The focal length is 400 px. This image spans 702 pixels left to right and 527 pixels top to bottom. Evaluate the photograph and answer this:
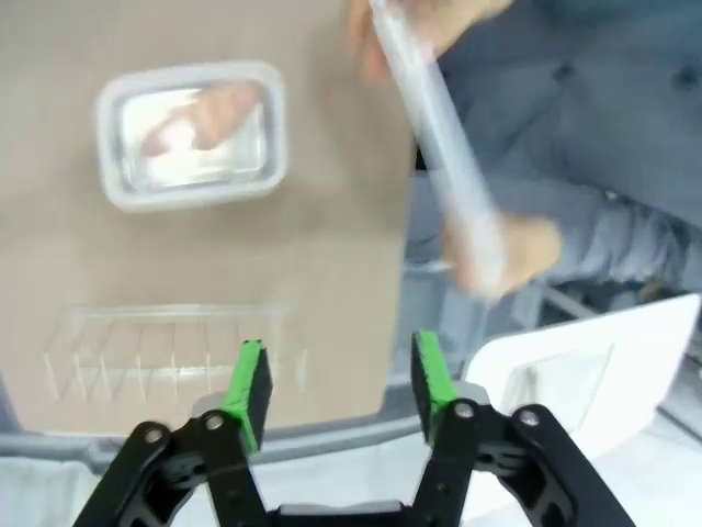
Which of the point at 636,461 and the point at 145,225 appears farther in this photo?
the point at 636,461

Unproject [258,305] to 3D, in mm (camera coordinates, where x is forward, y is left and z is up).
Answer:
(492, 123, -44)

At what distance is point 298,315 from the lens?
20.24 inches

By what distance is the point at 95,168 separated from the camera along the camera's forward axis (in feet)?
1.249

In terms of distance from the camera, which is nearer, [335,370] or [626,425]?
[335,370]

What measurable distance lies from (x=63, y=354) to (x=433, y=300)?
1451mm

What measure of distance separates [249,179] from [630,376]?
1.133 meters

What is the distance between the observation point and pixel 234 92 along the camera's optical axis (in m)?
0.361

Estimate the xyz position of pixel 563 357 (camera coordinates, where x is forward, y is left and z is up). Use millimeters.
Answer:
(785, -458, -191)

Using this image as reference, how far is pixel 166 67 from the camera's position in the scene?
379 millimetres

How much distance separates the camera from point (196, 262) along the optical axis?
451 millimetres

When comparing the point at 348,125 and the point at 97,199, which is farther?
the point at 348,125

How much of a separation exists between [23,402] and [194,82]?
1.658 feet

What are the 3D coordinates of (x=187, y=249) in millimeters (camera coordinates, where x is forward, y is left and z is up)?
(442, 199, 25)

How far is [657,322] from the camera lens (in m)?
0.933

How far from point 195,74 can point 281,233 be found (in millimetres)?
217

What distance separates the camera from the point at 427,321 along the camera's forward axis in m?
1.701

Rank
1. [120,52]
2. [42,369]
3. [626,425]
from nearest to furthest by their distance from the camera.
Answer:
[120,52], [42,369], [626,425]

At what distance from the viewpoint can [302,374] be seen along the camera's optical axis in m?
0.542

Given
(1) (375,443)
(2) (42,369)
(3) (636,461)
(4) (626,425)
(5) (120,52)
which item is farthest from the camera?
(1) (375,443)

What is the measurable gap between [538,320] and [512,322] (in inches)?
5.16

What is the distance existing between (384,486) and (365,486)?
0.087 m

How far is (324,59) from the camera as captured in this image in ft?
1.428
